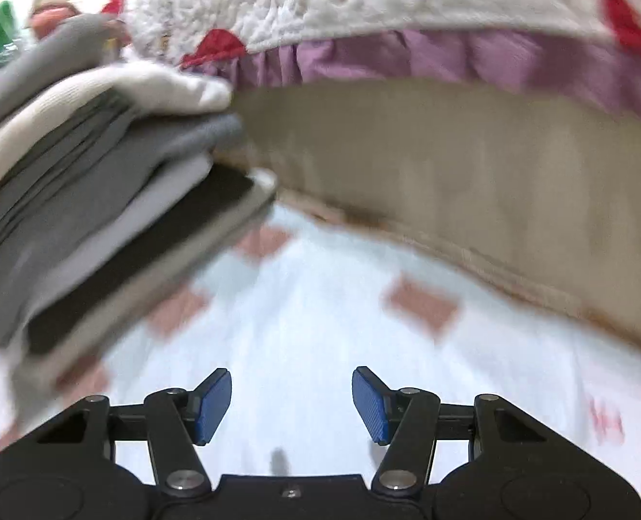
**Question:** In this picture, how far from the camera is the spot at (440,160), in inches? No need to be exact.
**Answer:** Roughly 12 in.

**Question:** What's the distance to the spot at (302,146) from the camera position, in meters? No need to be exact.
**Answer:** The spot at (302,146) sits about 0.42 m away.

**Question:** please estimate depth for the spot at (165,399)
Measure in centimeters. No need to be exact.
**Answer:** Close to 9 cm.

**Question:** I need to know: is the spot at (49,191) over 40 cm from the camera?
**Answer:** nope

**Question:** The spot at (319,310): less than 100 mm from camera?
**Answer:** nope

